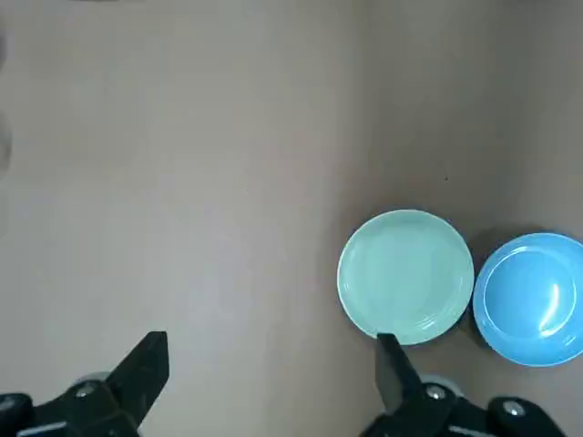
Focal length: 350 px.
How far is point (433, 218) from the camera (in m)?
0.51
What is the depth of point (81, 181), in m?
0.54
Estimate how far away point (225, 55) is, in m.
0.53
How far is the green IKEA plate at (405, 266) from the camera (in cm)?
51.9
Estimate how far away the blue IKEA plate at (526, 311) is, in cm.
51.7
